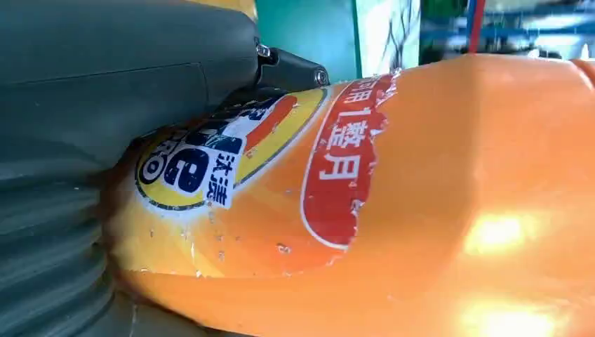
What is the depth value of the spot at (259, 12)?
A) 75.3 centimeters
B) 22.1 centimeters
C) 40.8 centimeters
C) 40.8 centimeters
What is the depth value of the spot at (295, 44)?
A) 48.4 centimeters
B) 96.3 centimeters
A) 48.4 centimeters
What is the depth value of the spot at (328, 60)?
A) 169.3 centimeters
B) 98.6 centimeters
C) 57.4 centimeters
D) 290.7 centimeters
C) 57.4 centimeters
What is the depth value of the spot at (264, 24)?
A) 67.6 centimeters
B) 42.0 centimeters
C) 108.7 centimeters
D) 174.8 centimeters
B) 42.0 centimeters
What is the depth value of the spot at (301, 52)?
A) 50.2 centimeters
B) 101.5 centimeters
A) 50.2 centimeters
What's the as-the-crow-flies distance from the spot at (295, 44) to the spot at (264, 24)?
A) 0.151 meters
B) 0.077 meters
B) 0.077 meters
